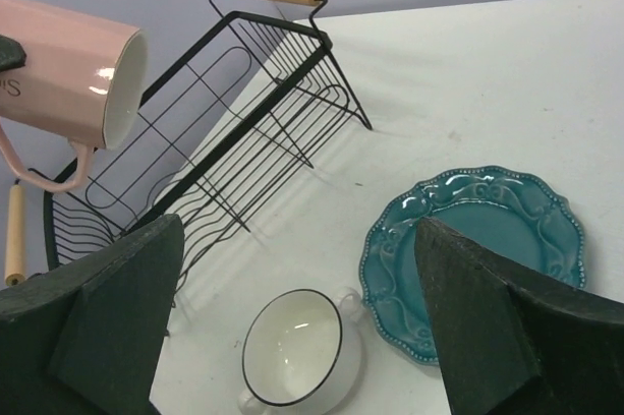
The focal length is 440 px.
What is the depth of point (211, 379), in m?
0.489
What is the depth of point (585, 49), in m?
0.509
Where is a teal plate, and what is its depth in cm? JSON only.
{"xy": [495, 202], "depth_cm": 43.3}
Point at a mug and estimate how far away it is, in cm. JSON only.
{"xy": [302, 340], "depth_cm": 45.9}
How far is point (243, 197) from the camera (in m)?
0.663
